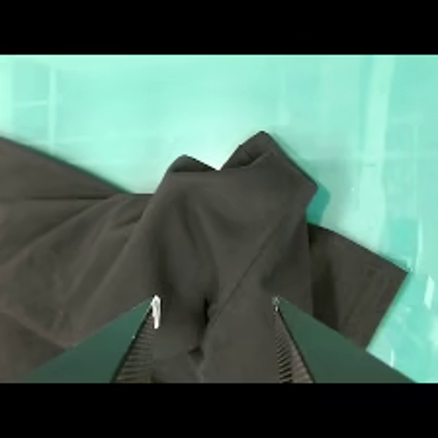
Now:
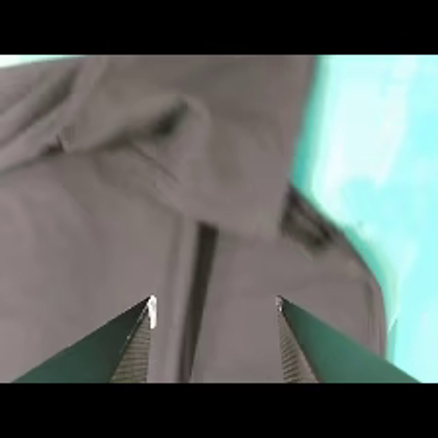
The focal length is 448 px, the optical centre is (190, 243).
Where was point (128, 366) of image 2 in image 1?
on the gripper
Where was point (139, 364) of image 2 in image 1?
on the gripper
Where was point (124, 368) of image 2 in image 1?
on the gripper
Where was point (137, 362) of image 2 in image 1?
on the gripper
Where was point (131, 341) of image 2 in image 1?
on the gripper
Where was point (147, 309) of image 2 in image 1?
on the gripper
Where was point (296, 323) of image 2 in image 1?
on the gripper
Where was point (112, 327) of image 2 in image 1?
on the gripper
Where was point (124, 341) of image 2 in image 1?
on the gripper
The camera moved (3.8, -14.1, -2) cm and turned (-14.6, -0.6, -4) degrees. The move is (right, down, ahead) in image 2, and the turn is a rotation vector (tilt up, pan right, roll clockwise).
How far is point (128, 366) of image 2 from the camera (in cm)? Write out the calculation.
Same point in image 1: it moves with the camera, so can't triangulate
Estimated depth ≈ 13.4 cm
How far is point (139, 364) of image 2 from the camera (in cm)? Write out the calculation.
Same point in image 1: it moves with the camera, so can't triangulate
Estimated depth ≈ 14.8 cm
